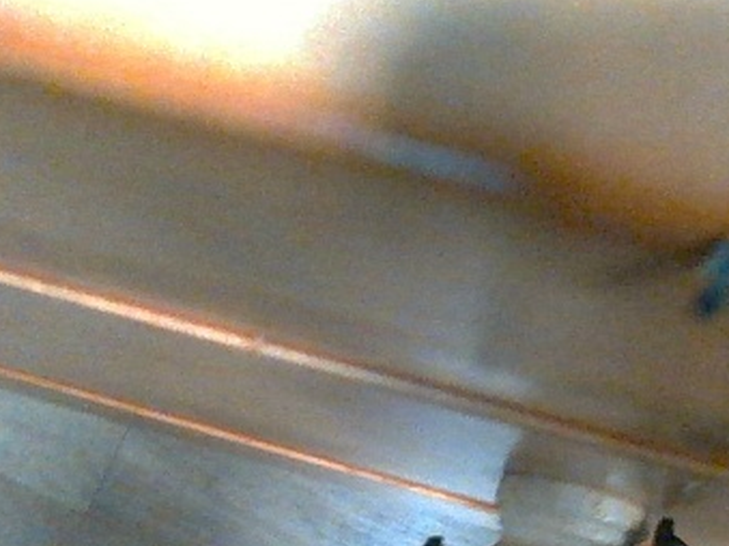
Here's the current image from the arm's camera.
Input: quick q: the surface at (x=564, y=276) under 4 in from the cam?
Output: yep
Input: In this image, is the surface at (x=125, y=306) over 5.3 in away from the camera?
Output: nope
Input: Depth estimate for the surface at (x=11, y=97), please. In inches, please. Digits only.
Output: 2.6
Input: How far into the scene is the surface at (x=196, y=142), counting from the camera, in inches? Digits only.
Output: 2.5
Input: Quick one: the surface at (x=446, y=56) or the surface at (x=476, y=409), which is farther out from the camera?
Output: surface at (x=476, y=409)
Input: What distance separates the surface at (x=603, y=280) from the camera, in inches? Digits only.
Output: 2.4
